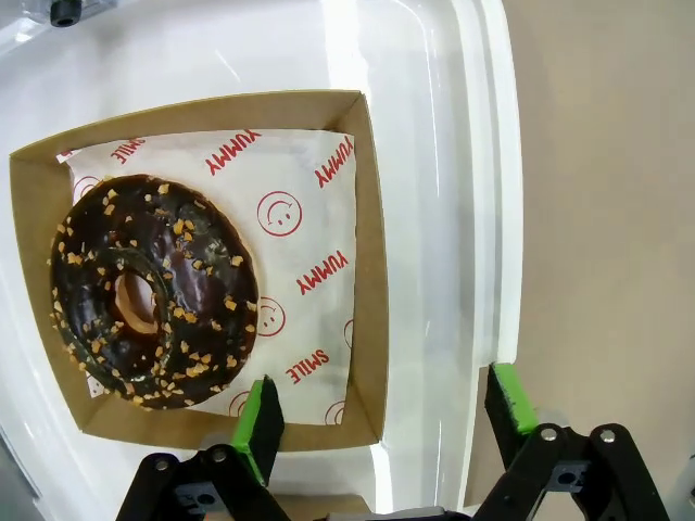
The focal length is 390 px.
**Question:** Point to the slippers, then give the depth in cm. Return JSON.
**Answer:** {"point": null, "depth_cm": null}

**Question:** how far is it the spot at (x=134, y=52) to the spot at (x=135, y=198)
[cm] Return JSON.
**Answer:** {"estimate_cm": 6.0}

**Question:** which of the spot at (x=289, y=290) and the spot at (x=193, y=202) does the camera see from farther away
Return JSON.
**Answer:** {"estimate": "spot at (x=289, y=290)"}

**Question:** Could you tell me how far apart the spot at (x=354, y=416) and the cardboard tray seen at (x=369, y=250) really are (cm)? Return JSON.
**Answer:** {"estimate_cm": 7.2}

